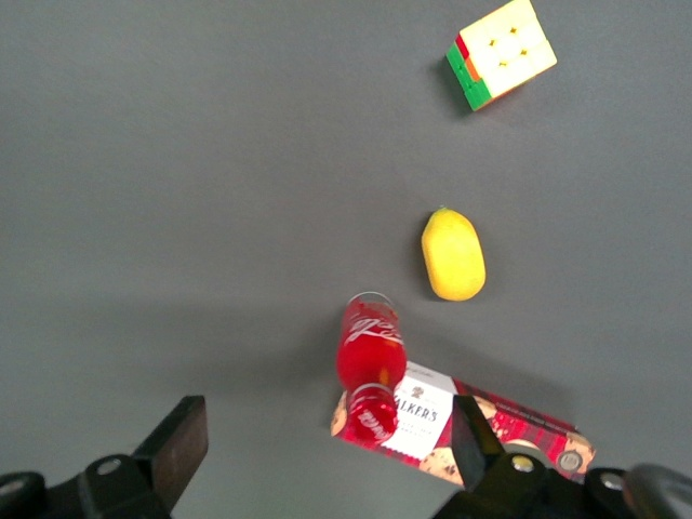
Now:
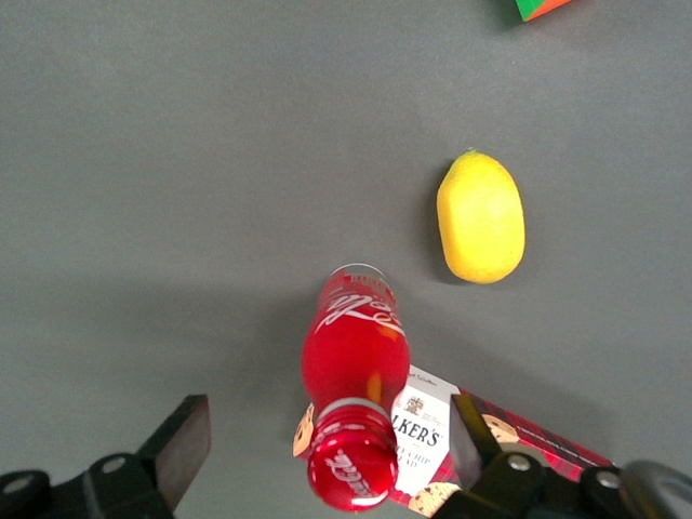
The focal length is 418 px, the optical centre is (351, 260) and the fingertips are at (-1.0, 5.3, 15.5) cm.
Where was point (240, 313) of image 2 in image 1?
[284, 331]
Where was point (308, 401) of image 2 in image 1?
[341, 393]
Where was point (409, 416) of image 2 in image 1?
[414, 401]
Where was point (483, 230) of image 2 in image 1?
[454, 265]
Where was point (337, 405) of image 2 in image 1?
[362, 388]
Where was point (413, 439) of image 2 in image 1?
[418, 417]
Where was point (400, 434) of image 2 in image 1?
[408, 413]
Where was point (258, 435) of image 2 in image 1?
[304, 422]
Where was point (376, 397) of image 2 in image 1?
[385, 382]
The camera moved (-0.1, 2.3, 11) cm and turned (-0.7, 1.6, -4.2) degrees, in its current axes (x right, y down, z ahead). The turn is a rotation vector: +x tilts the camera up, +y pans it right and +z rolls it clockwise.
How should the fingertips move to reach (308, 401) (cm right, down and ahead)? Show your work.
Same point in image 1: (341, 393)
Lens distortion: small, but the point shifts too little to triangulate reliably
Estimated depth ≈ 31.5 cm
Right of the camera = (x - centre x) × depth / focal length = (308 - 351) × 31.5 / 418 = -3.2 cm
Down from the camera = (y - centre y) × depth / focal length = (401 - 260) × 31.5 / 418 = 10.6 cm
Offset = (right, down, depth) - fingertips = (-3.2, 10.6, 31.5) - (-1.0, 5.3, 15.5) = (-2.2, 5.3, 16.0) cm
Between the fingers? no
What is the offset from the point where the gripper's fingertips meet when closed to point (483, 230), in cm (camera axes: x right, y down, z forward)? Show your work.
Same point in image 1: (454, 265)
Lens distortion: small
Corrected for the turn = (454, 265) rotated by (0.7, -1.6, 4.2) degrees = (441, 267)
Parallax in x = 441 - 483 = -42 px
Pixels from centre = 441 - 351 = 90 px
Depth = (focal length × move right - pixels from centre × move ahead) / parallax = (418 × (-0.1) - 90 × 11) / (-42) = (-41.8 - 990) / (-42) = -1031.8 / (-42) = 24.6 cm
Right of the camera = (x - centre x) × depth / focal length = (483 - 351) × 24.6 / 418 = 7.8 cm
Down from the camera = (y - centre y) × depth / focal length = (230 - 260) × 24.6 / 418 = -1.8 cm
Offset = (right, down, depth) - fingertips = (7.8, -1.8, 24.6) - (-1.0, 5.3, 15.5) = (8.8, -7.1, 9.1) cm
Between the fingers? no
